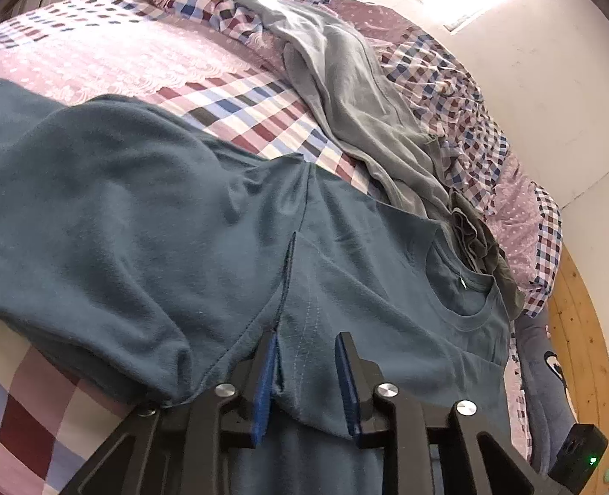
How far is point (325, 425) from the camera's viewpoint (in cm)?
10.2

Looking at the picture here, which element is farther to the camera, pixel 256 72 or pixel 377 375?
pixel 256 72

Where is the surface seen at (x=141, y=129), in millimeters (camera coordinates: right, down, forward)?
(-81, -62, 105)

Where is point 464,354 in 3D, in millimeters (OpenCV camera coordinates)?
(193, 123, 254)

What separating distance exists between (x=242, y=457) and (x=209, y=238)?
3.90 inches

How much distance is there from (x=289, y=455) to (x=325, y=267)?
113 mm

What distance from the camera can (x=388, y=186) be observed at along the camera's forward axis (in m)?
0.32

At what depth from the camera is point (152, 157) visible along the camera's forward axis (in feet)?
0.36

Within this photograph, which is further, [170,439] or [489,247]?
[489,247]

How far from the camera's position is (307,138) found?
0.999 feet

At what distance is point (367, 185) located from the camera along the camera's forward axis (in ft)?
1.08

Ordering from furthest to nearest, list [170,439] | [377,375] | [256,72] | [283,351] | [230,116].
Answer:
[256,72]
[230,116]
[283,351]
[377,375]
[170,439]

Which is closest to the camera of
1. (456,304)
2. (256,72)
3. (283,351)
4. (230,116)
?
(283,351)

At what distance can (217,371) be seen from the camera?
3.60 inches

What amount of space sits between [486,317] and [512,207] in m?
0.60

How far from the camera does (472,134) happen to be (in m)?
0.65

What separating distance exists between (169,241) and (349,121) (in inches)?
13.39

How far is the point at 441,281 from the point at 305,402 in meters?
0.26

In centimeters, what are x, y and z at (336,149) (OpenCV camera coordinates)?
(4.3, -13.2, 33.6)

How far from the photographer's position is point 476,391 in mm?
248

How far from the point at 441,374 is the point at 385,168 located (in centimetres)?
27.2

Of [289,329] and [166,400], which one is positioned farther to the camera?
[289,329]

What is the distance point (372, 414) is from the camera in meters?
0.07
